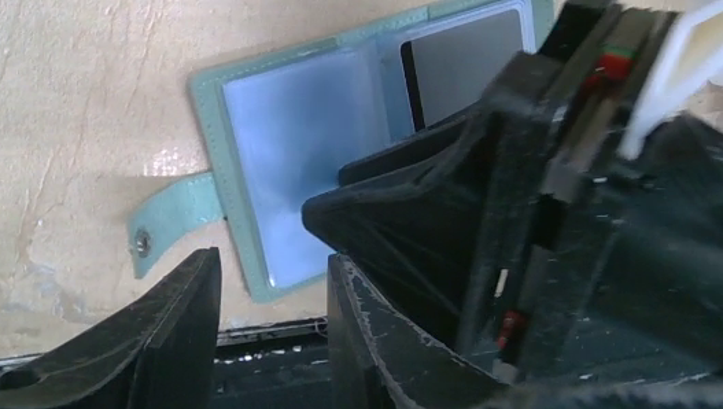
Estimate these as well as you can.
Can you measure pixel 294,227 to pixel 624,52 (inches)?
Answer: 5.9in.
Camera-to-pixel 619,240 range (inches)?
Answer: 5.7in.
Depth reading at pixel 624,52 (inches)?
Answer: 5.4in.
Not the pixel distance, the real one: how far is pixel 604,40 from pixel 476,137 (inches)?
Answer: 1.4in.
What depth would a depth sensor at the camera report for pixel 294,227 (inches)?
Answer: 9.9in.
